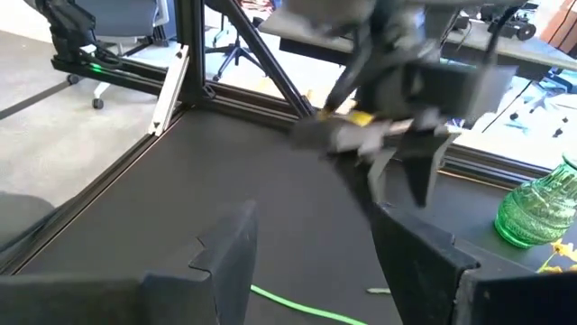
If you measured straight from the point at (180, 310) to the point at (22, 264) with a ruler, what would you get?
342 mm
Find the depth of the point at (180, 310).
45 mm
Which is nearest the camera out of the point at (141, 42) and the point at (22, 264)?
The point at (22, 264)
